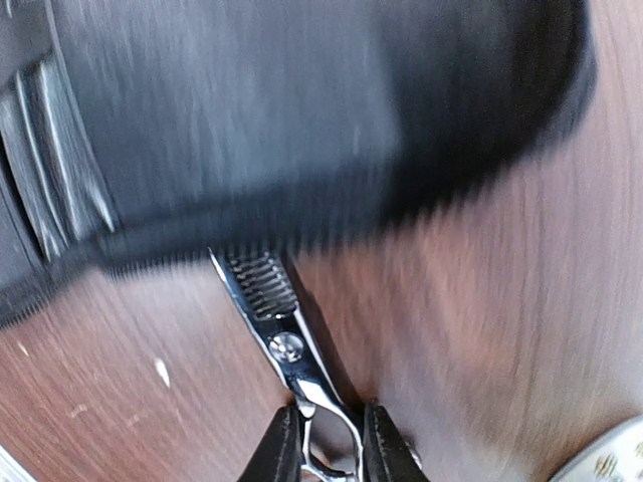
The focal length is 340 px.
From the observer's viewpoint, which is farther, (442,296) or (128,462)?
(128,462)

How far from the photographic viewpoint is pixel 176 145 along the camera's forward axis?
0.221 feet

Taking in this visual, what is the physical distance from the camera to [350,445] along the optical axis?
100 millimetres

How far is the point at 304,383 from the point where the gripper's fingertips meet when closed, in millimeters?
18

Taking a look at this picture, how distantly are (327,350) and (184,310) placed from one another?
38 millimetres

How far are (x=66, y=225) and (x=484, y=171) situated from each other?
0.105 m

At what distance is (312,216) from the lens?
74 mm

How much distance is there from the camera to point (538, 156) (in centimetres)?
6.9

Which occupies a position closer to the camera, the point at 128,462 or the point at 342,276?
the point at 342,276

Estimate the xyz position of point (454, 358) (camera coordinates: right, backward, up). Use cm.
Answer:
(3.6, -8.8, -3.4)

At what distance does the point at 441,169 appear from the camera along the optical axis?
71 millimetres

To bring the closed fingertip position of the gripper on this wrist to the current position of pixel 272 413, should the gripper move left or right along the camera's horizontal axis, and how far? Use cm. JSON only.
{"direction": "left", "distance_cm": 1.8}

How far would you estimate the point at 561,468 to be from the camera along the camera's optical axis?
119 mm

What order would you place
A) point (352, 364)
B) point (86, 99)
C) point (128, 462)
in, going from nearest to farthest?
1. point (86, 99)
2. point (352, 364)
3. point (128, 462)

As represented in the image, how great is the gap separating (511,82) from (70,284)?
0.126 m

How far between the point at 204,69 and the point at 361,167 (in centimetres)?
3.9

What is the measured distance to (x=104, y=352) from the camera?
8.7 cm

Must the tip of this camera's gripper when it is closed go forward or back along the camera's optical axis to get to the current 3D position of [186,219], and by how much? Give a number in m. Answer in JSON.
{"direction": "back", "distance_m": 0.019}

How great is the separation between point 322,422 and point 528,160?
0.094 meters

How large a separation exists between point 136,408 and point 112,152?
0.085m

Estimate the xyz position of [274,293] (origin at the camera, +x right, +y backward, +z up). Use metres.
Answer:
(-0.012, -0.079, -0.013)

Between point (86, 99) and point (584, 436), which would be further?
point (584, 436)

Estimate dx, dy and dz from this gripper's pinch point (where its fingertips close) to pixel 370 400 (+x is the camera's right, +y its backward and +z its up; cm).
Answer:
(1.1, -0.1, 0.7)

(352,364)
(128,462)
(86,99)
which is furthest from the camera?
(128,462)

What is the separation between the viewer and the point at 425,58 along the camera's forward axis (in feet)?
0.205

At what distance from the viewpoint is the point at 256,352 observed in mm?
86

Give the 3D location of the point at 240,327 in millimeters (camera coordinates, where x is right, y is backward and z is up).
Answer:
(-22, -83, -23)
